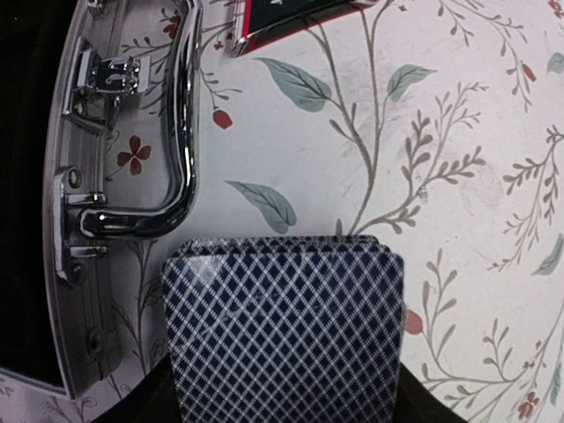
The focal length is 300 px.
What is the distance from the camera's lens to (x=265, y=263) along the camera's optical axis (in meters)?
0.067

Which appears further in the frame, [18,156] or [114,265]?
[114,265]

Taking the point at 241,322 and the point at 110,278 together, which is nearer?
the point at 241,322

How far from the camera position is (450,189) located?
100 mm

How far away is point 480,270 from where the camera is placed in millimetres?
97

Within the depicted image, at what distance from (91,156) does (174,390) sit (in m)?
0.080

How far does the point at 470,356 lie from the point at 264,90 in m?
0.132

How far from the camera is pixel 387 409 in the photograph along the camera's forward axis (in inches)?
2.53

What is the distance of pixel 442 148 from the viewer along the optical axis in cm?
10.1

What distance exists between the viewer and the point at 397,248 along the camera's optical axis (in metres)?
0.099

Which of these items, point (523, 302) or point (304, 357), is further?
point (523, 302)

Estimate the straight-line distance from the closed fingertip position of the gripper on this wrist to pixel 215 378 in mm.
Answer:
33

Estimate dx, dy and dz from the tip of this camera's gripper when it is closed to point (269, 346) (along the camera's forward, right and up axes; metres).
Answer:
(-0.028, -0.003, 0.019)

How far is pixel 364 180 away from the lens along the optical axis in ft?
0.330

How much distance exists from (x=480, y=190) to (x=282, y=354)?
3.72 inches

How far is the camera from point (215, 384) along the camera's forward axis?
6.6 cm

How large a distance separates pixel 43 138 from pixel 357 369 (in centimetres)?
10.8

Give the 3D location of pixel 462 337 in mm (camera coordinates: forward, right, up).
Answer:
(96, 72, -51)

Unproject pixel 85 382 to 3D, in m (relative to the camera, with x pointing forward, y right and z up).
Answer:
(0.071, -0.062, -0.056)

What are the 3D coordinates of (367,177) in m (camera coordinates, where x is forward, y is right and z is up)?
(0.101, 0.030, 0.010)

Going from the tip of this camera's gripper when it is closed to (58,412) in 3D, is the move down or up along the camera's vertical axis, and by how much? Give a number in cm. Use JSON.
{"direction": "down", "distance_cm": 4.9}

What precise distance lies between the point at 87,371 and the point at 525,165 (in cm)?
18.6

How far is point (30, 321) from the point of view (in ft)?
0.204

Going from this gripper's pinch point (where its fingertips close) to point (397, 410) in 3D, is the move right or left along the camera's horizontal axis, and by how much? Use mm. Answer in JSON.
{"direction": "right", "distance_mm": 31}

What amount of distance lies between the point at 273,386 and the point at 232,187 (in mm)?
64
